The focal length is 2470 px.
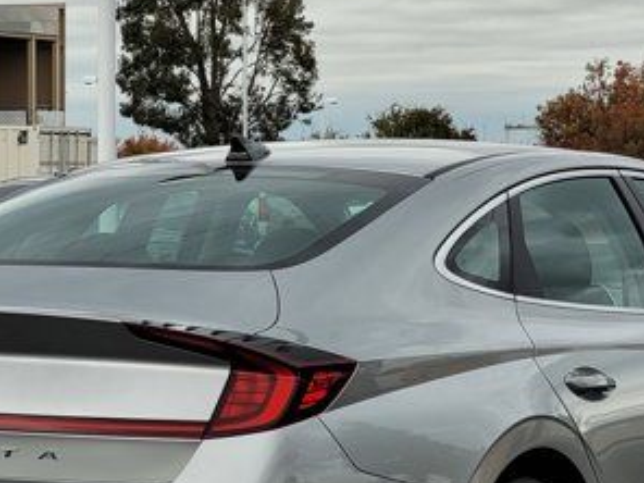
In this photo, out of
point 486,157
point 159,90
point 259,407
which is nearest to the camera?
point 259,407

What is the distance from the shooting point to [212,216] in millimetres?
6503

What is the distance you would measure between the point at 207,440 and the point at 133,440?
0.18 metres

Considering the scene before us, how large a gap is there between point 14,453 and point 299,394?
0.67 meters

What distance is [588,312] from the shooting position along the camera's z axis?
6.74 meters

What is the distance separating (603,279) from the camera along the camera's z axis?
22.9 feet

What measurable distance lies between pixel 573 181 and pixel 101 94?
18.0 metres

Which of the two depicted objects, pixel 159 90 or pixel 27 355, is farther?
pixel 159 90

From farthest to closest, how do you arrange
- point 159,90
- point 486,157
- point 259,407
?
point 159,90
point 486,157
point 259,407

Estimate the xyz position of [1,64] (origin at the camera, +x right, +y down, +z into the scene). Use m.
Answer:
(-8.65, -4.78, 66.66)

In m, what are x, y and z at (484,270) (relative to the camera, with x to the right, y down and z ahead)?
(0.43, 0.08, 6.47)

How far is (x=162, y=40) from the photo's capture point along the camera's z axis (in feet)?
262

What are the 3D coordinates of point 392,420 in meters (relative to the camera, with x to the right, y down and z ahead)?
(0.17, 0.42, 5.76)

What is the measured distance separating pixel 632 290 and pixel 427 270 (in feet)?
3.36

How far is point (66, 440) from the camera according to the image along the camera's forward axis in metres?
5.62

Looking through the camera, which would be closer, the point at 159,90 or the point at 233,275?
the point at 233,275

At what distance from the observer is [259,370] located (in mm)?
5590

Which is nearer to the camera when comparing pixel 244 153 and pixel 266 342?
pixel 266 342

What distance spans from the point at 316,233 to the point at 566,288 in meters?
0.87

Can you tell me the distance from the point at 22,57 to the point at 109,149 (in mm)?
43100

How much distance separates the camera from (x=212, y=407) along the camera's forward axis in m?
5.55

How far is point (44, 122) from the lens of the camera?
62.7 meters

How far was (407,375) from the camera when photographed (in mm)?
5868
